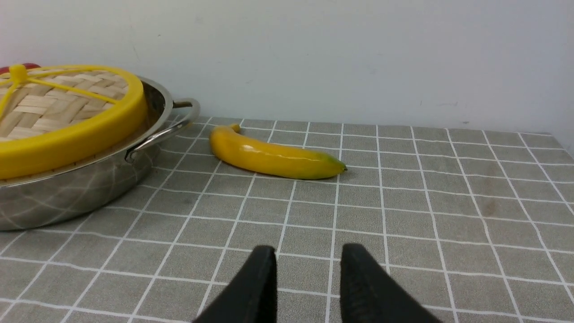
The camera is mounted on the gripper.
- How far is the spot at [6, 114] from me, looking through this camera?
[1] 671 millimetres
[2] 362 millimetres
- [2]
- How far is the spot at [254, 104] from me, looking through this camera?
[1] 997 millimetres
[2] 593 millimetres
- [2]
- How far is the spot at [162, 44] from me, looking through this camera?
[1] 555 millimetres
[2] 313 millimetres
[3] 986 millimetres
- [1]
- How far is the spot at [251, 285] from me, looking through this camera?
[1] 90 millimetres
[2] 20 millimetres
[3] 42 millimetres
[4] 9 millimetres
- [1]
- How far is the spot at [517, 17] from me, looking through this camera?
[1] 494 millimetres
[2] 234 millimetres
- [1]
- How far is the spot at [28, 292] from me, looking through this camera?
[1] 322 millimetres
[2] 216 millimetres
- [1]
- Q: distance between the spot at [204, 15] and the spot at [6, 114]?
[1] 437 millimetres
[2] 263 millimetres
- [2]
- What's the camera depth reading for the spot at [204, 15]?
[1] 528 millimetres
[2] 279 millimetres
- [1]
